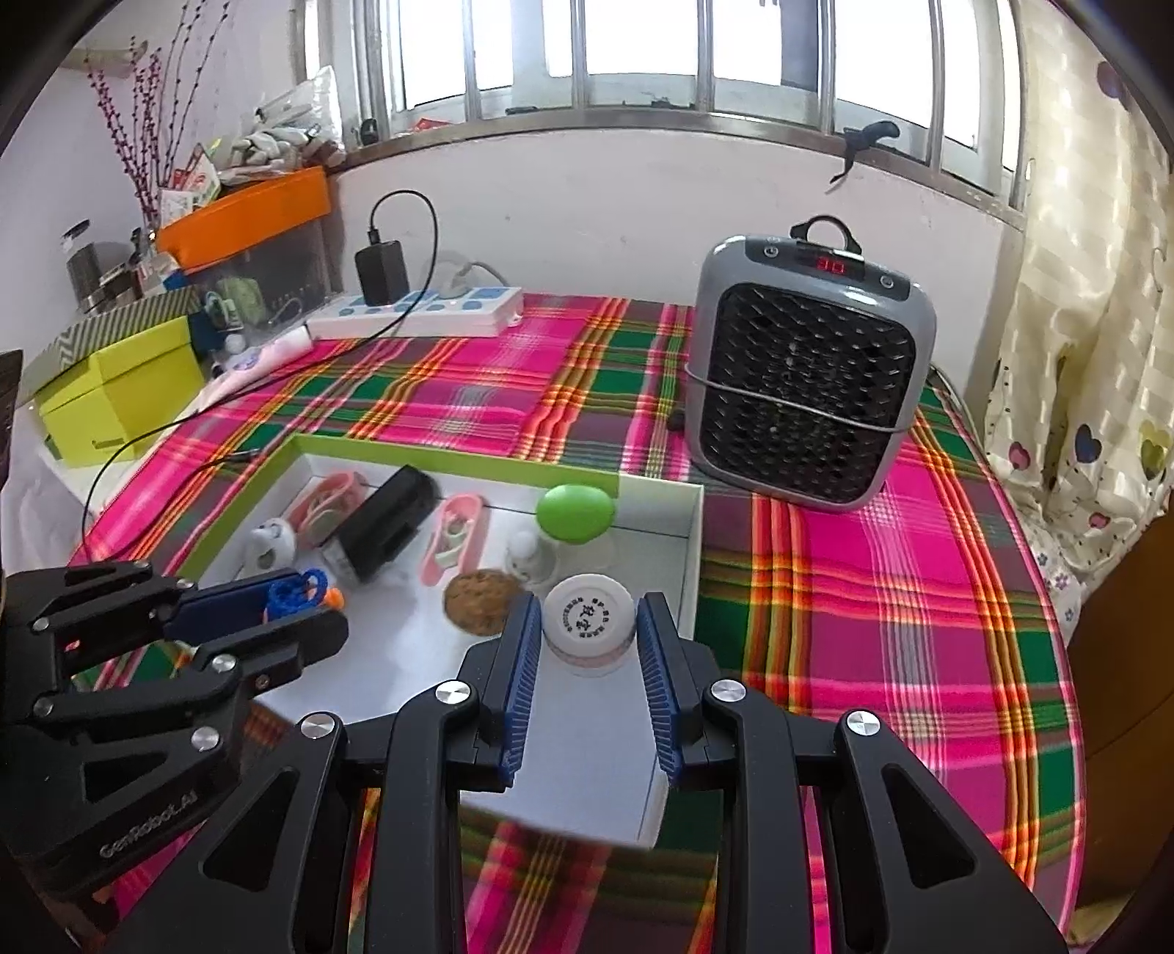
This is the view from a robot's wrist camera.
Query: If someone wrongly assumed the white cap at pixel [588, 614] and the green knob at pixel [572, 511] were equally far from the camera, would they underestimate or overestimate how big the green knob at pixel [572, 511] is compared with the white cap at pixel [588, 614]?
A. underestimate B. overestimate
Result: A
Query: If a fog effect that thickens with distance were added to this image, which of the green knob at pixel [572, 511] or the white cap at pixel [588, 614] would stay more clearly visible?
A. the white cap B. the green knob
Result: A
